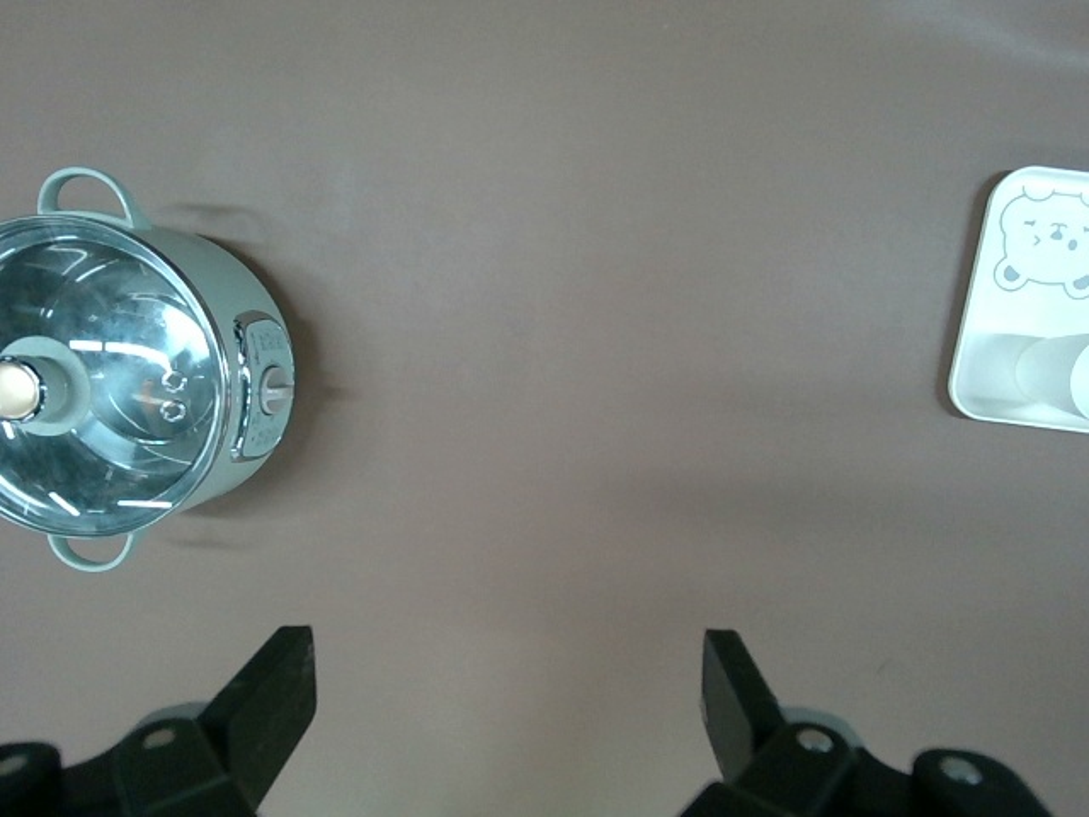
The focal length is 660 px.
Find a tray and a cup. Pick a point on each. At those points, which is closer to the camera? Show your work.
Tray: at (974, 341), depth ~ 58.9 cm
Cup: at (1059, 371), depth ~ 53.1 cm
Comparison: 53.1 < 58.9
Answer: cup
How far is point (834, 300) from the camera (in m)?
0.593
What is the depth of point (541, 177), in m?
0.586
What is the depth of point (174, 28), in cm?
57.8
